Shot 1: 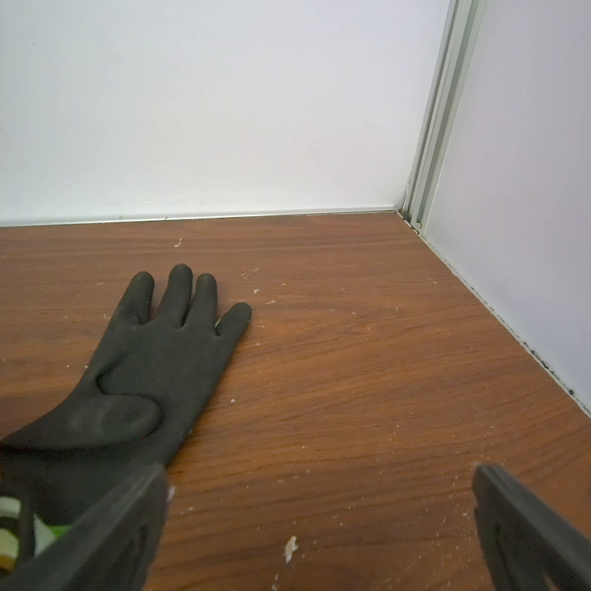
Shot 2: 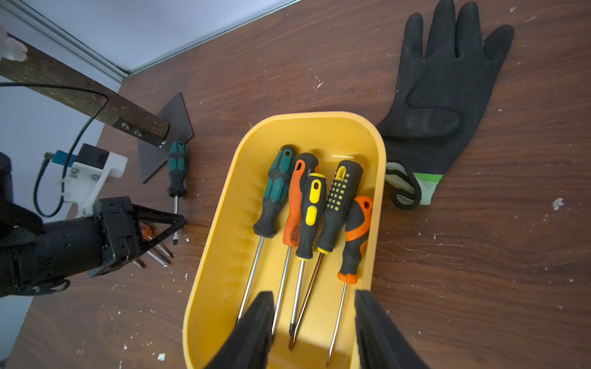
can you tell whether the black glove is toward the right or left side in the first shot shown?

left

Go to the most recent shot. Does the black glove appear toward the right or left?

right

